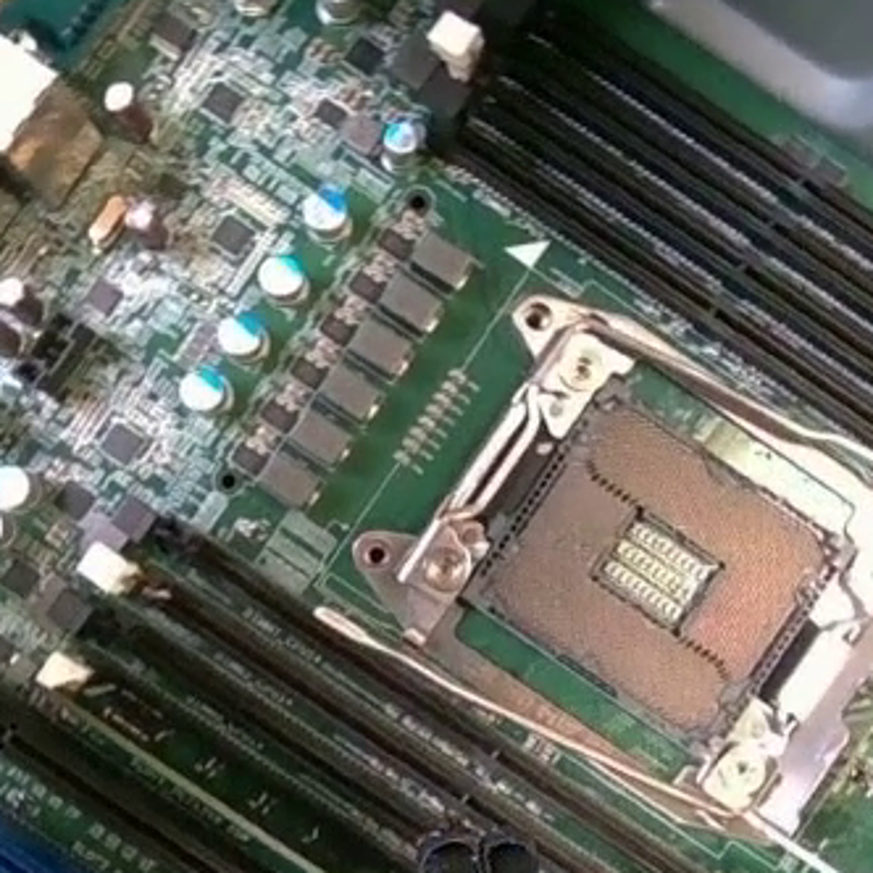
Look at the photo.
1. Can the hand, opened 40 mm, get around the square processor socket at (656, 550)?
nope
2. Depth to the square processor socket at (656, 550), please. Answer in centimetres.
20.4 cm
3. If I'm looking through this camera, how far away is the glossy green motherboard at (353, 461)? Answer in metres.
0.203 m
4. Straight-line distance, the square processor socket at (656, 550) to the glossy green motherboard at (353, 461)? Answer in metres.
0.062 m
